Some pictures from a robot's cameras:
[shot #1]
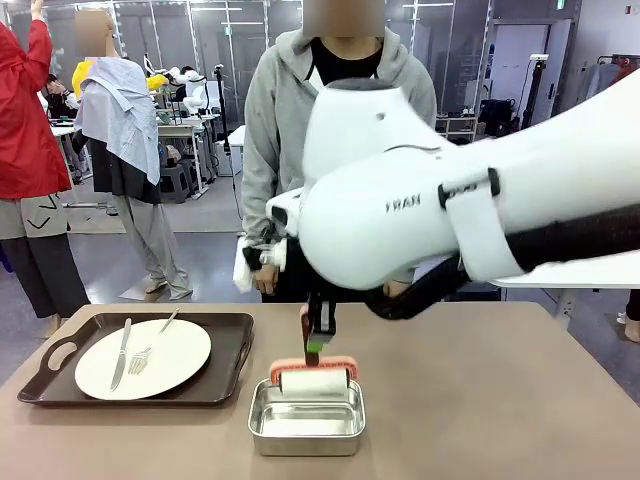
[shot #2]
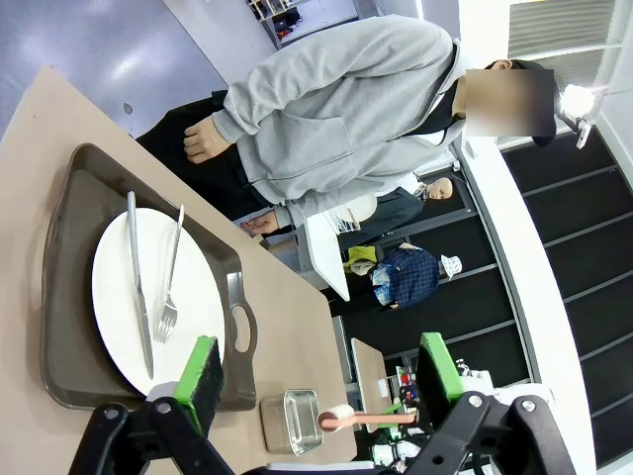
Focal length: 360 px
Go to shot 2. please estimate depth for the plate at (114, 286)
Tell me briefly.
Close to 1.1 feet.
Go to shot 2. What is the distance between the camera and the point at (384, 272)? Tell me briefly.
Close to 10.6 feet.
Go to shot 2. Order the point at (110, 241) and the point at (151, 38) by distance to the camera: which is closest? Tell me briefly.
The point at (110, 241) sits closer.
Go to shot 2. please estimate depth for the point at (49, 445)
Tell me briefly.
Roughly 0.7 feet.
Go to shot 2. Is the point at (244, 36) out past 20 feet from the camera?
no
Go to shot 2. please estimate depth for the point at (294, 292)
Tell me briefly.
Estimated at 3.2 feet.
